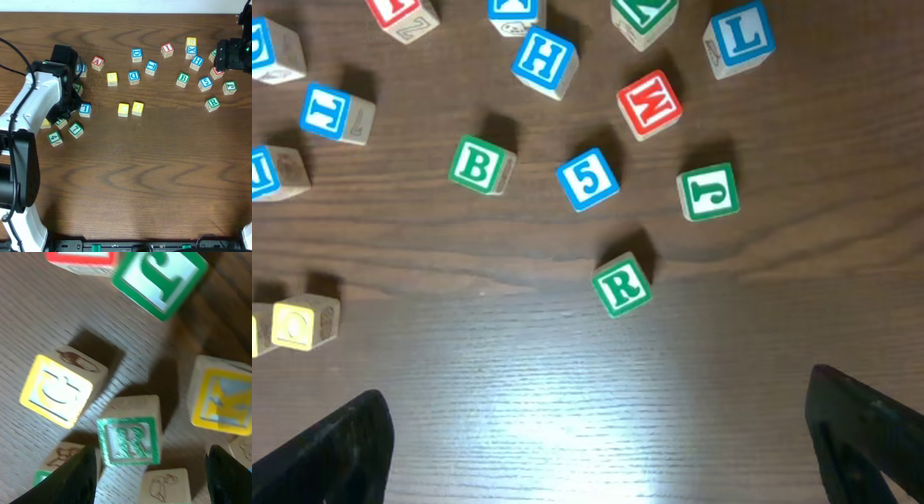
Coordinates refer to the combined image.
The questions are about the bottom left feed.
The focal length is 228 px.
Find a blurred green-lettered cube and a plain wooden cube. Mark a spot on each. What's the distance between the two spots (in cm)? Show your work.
Blurred green-lettered cube: pixel (129, 440), depth: about 11.6 cm
Plain wooden cube: pixel (164, 486), depth: about 13.8 cm
Offset in the image plane: about 4.0 cm
Depth offset = 13.8 - 11.6 = 2.2 cm
Straight-line distance = sqrt(offset in the image plane^2 + depth offset^2) = sqrt(4.0^2 + 2.2^2) = 4.6 cm
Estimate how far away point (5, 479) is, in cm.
16.8
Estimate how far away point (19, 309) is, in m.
0.132
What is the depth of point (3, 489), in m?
0.171
